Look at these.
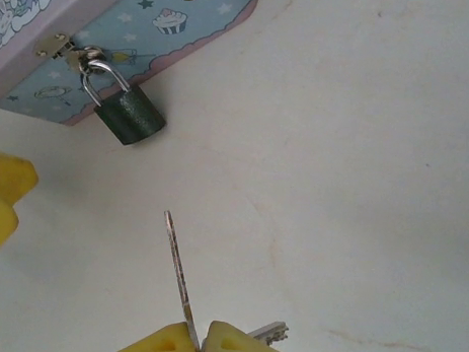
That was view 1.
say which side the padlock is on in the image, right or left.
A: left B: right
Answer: A
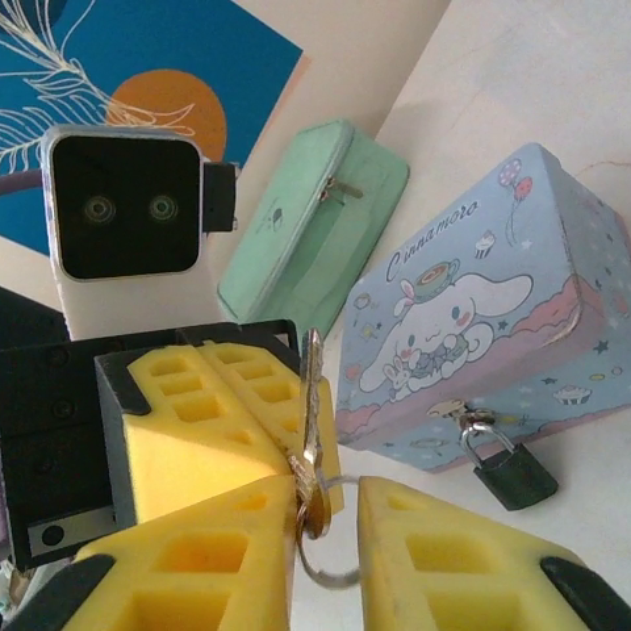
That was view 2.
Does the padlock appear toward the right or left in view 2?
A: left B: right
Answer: B
